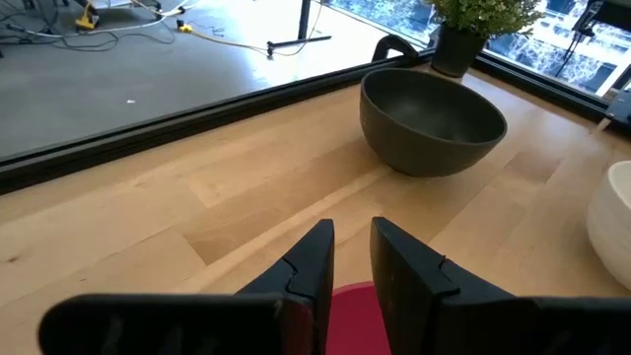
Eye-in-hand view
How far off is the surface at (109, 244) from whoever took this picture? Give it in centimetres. ~22.8 centimetres
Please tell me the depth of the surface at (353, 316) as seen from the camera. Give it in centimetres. ~15.1 centimetres
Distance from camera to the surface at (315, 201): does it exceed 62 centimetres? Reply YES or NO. NO
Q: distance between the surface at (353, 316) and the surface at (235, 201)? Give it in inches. ~6.4 inches
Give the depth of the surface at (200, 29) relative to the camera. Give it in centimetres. ~270.1 centimetres
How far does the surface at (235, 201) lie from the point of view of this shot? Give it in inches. ~11.0 inches
